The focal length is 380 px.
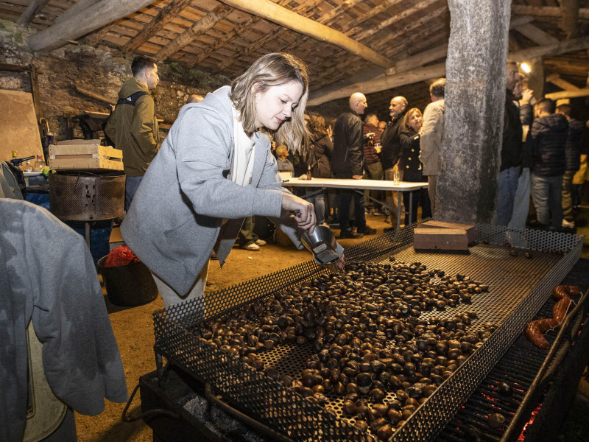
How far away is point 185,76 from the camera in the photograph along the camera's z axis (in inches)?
340

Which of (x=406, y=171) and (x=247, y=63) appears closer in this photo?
(x=406, y=171)

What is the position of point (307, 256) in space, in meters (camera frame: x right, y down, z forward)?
(0.18, 0.51, 5.53)

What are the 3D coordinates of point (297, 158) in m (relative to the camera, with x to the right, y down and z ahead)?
(0.05, -1.32, 8.04)

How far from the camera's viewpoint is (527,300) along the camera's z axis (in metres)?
1.66

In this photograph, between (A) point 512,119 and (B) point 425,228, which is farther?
(A) point 512,119

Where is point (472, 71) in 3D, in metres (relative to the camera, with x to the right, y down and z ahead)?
(1.60, -1.35, 3.49)

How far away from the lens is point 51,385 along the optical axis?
1.29 meters

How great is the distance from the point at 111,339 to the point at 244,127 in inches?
38.5

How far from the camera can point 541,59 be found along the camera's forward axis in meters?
7.86

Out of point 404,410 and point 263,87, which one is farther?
point 263,87

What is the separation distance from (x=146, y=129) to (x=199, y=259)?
314 cm

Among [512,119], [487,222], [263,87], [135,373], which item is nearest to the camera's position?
[263,87]

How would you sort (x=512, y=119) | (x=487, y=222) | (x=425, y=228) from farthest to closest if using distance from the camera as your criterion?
(x=512, y=119), (x=487, y=222), (x=425, y=228)

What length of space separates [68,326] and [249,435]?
0.71 metres

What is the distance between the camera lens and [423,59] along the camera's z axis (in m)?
9.35

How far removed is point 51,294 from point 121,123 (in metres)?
3.62

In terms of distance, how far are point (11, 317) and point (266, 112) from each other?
44.8 inches

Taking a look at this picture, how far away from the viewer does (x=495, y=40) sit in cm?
346

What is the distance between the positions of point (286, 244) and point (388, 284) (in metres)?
3.98

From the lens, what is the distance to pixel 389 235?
3028 millimetres

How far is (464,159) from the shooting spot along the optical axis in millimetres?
3597

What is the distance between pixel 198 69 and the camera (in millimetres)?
8855
